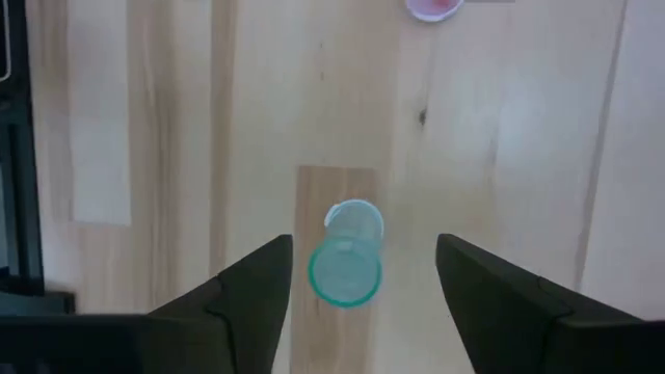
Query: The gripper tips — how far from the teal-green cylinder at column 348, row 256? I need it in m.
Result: 0.010
